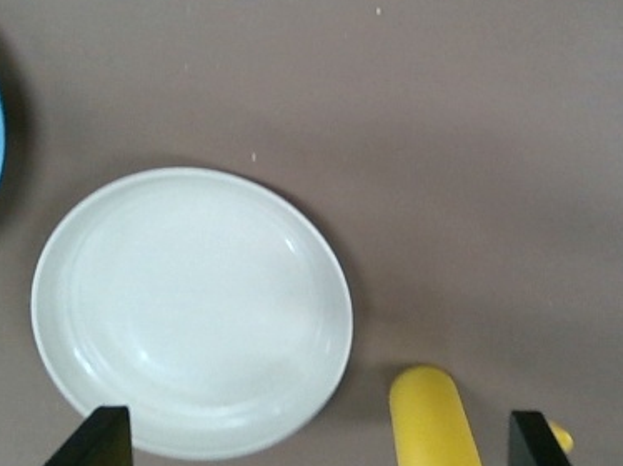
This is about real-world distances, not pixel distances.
d(pixel column 117, row 155, pixel column 274, row 420)	20.0 cm
range to pixel column 117, row 155	40.4 cm
measured depth of pixel column 57, row 107	39.6 cm
